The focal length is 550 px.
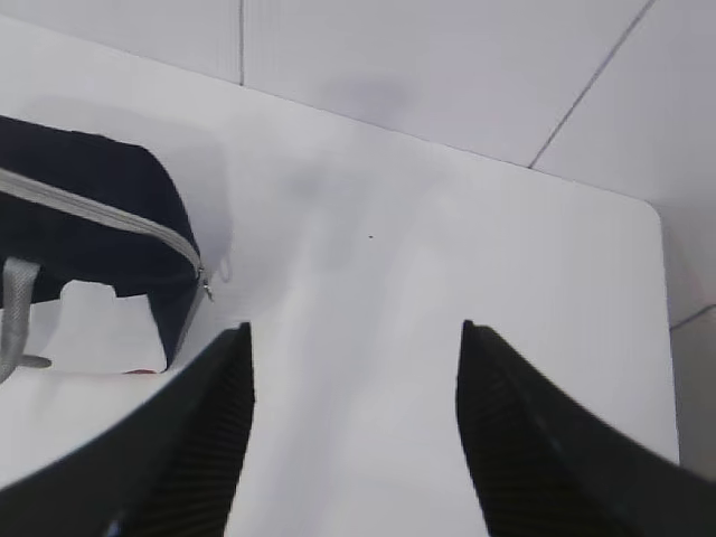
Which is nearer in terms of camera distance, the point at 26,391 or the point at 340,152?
the point at 26,391

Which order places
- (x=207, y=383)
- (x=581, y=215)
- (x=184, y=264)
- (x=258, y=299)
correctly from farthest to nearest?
(x=581, y=215) > (x=258, y=299) > (x=184, y=264) > (x=207, y=383)

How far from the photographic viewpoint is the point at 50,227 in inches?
14.83

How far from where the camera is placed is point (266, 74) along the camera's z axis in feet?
2.368

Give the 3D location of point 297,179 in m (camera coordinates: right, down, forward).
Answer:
(-0.080, -0.087, 0.691)

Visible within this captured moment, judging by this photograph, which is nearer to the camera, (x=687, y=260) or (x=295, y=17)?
(x=295, y=17)

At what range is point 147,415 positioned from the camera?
0.270 ft

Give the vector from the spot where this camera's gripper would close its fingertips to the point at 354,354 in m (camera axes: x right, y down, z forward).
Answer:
(-0.006, 0.088, 0.470)

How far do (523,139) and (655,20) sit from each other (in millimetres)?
202

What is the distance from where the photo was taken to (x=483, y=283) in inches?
26.02

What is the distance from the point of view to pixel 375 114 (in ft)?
2.419

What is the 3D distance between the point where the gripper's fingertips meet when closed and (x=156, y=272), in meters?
0.345

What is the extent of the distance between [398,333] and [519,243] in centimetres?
20.8

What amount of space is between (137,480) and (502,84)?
2.137ft

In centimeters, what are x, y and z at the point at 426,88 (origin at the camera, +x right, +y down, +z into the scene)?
(8.2, -19.7, 68.1)

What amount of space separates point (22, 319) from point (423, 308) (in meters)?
0.396

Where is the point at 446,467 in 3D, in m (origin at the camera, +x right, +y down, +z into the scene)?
(0.086, 0.218, 0.549)

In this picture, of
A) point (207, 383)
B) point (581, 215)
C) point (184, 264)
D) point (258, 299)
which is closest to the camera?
point (207, 383)

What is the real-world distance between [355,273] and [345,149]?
18.3 cm

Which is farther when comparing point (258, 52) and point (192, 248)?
point (258, 52)

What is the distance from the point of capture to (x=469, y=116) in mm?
702

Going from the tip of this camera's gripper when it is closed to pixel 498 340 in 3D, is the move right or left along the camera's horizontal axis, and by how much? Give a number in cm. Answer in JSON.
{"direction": "right", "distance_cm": 2.9}

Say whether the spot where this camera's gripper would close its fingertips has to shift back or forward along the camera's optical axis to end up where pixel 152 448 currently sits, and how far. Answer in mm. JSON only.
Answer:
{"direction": "back", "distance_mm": 47}

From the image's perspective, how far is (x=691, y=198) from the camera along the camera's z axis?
736 millimetres

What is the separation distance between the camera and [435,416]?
572 mm

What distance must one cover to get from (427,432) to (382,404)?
0.177 ft

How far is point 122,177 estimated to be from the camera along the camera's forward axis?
1.387ft
